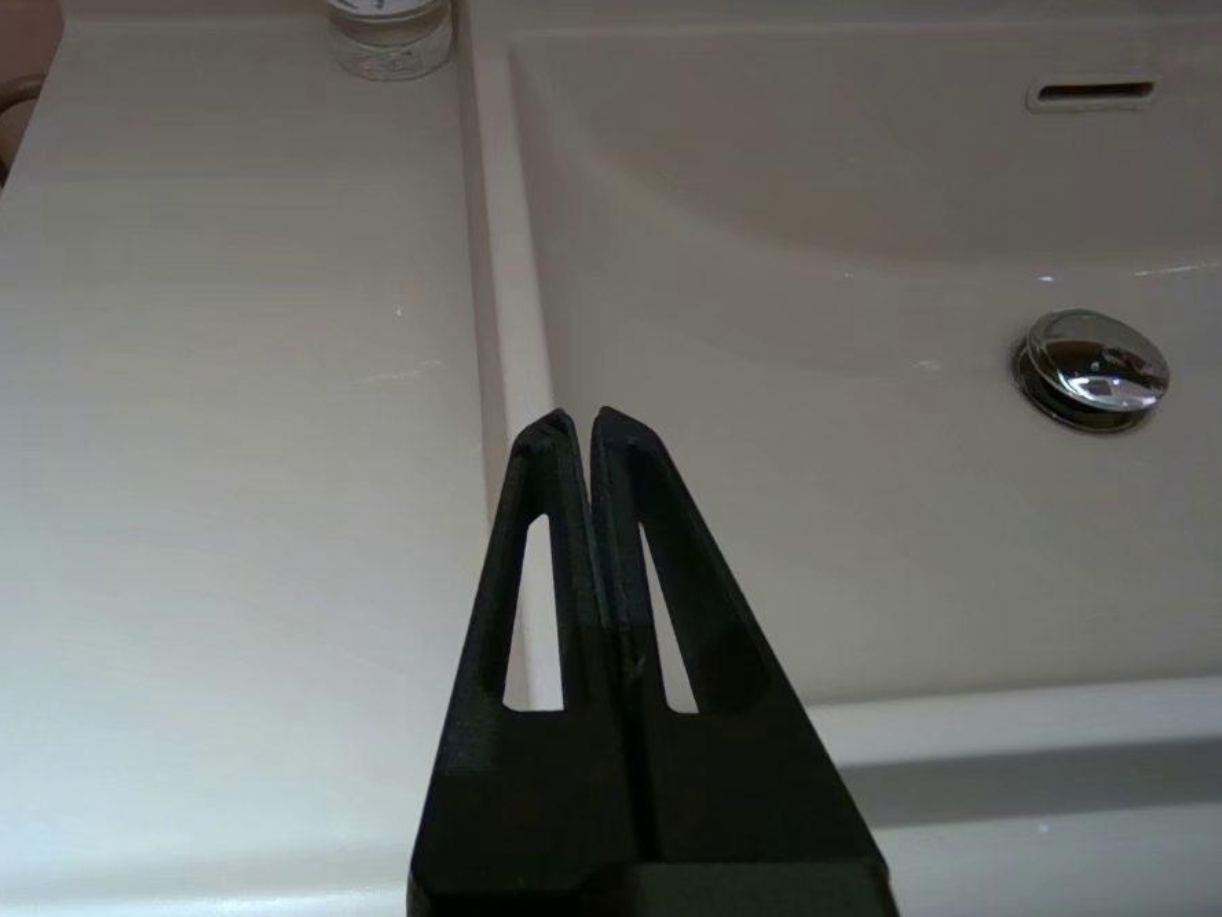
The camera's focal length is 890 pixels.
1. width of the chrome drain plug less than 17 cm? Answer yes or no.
Yes
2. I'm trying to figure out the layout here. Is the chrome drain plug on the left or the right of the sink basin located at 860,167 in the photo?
right
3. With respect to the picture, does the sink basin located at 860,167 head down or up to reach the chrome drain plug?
down
